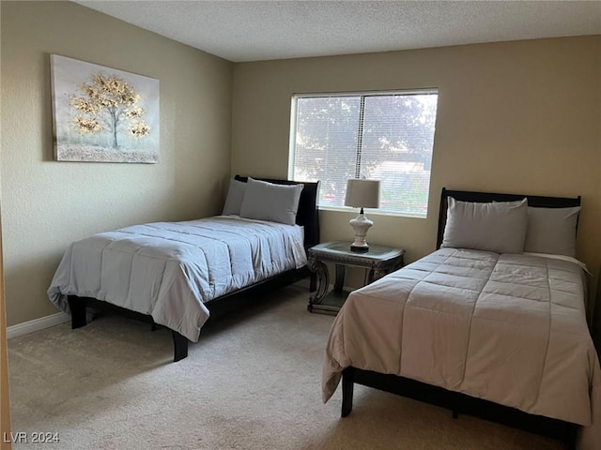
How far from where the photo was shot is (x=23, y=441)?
1914mm

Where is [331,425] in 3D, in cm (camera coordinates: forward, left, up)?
(212, -15, -99)

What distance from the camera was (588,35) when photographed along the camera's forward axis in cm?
328

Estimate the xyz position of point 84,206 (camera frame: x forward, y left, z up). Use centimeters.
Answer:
(340, 172, 15)

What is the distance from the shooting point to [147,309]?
2.76 meters

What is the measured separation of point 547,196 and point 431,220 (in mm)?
951

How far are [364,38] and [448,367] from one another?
2.84m

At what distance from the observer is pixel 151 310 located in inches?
108

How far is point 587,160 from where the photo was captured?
3.36m

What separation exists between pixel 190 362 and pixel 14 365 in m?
1.04

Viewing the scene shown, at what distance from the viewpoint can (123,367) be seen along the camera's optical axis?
2.62 meters

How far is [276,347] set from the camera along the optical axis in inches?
119

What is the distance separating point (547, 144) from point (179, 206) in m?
3.38

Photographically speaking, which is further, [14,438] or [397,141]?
[397,141]

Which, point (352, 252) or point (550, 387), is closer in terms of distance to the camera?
point (550, 387)

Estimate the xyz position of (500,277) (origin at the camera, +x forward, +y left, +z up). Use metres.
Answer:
(2.47, -1.15, -0.30)

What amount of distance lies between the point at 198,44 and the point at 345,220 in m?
2.24

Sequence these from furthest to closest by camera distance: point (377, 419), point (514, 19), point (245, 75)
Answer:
point (245, 75)
point (514, 19)
point (377, 419)

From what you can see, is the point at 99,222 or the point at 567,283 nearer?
the point at 567,283

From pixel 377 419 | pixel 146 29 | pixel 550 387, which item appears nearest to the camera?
pixel 550 387

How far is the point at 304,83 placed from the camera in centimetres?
445

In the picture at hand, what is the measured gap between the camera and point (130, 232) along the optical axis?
3.27 meters

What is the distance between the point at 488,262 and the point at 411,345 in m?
1.21
